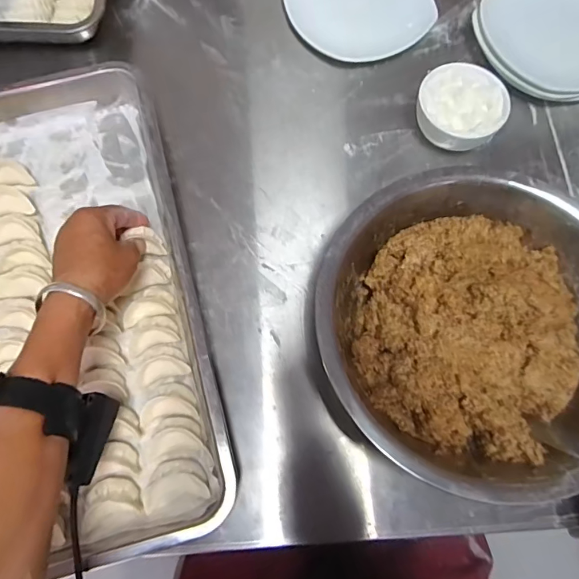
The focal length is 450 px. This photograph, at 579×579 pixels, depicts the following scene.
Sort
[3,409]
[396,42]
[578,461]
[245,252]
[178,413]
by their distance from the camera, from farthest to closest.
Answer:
1. [396,42]
2. [245,252]
3. [178,413]
4. [578,461]
5. [3,409]

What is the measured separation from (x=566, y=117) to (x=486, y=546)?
51.2 cm

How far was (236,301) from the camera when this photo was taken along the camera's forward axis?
47.1 cm

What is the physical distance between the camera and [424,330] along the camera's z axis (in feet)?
1.26

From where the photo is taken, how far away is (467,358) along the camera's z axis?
398 millimetres

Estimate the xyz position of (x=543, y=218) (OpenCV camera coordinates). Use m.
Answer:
(0.250, -0.070, 0.445)

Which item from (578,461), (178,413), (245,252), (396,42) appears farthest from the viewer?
(396,42)

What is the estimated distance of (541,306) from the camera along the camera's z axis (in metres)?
0.37

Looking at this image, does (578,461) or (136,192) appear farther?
(136,192)

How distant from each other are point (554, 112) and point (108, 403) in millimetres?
595

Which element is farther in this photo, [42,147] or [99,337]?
[42,147]

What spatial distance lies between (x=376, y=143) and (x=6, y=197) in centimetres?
41.6

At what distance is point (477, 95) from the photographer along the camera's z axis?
0.52m

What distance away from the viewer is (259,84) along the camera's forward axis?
0.57 m

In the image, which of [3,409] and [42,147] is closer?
[3,409]

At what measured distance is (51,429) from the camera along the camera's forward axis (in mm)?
306

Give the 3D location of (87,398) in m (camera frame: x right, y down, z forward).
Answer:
(-0.163, 0.088, 0.364)

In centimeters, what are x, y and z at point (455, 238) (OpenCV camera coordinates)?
(15.1, -4.6, 41.1)

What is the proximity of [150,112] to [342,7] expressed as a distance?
0.966ft

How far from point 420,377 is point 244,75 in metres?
0.43

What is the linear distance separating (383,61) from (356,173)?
171mm

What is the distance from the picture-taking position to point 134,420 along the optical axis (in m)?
0.41

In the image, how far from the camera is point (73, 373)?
1.082 feet
